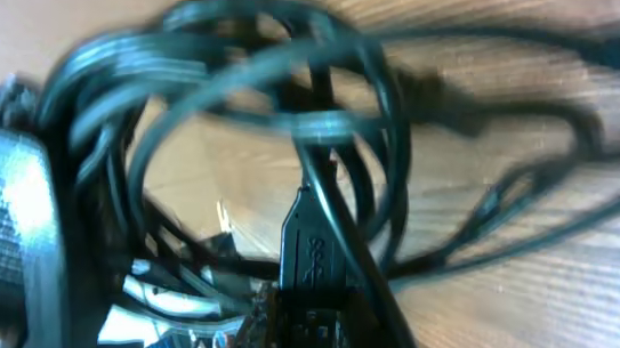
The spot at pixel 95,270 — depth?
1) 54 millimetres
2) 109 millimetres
2
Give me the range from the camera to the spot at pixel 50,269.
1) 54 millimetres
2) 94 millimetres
2
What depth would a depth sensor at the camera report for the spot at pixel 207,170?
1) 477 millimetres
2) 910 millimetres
2
